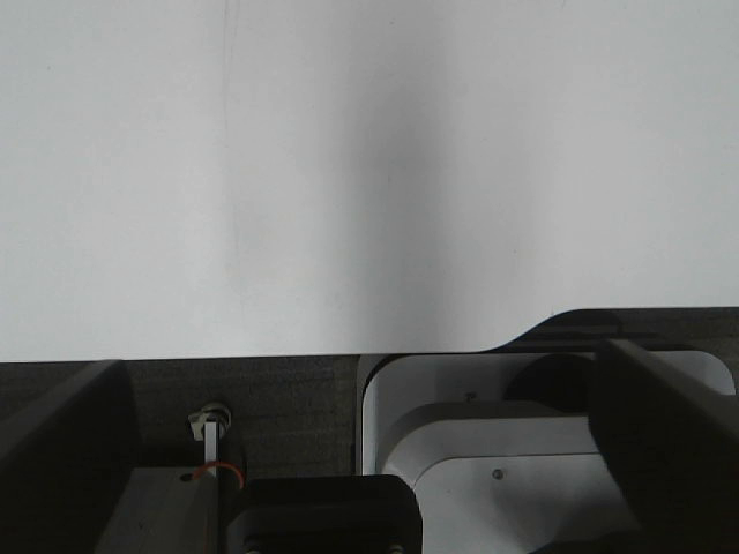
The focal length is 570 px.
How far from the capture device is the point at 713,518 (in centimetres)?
8.5

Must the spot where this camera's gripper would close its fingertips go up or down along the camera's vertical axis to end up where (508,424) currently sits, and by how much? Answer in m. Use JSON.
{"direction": "down", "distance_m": 0.145}

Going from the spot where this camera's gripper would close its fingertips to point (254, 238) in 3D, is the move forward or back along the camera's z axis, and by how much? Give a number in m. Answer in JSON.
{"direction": "forward", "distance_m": 0.179}

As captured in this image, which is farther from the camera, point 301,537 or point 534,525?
point 534,525

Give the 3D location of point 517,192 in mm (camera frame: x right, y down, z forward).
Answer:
(82, -32, 309)

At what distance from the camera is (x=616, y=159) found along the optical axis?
0.312 m

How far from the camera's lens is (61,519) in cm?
9.4

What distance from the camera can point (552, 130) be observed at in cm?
30.6

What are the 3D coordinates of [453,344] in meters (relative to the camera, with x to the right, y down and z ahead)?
(0.048, 0.052, 0.318)

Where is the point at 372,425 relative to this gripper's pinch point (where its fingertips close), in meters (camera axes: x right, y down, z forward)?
(0.007, 0.203, 0.653)

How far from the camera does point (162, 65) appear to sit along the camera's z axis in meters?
0.282

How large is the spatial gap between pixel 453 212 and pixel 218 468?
122.8 centimetres

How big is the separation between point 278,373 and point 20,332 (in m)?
1.075

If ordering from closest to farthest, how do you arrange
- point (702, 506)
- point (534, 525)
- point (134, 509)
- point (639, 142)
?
point (702, 506) < point (639, 142) < point (534, 525) < point (134, 509)

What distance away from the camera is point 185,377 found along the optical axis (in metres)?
1.331

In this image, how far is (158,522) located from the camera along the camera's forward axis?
1.138m

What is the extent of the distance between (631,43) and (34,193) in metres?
0.315

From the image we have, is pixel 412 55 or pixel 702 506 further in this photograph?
pixel 412 55

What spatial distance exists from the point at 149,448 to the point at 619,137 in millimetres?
1344

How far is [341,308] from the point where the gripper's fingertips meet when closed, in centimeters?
18.9

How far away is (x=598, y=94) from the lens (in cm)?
30.5

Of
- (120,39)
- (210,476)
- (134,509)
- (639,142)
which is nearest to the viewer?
(120,39)

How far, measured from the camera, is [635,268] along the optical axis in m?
0.324

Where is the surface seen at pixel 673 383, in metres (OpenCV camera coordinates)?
(0.052, 0.022, 0.097)

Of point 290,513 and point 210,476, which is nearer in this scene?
point 290,513

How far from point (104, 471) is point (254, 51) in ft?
0.746

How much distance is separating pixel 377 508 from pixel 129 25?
0.273 m
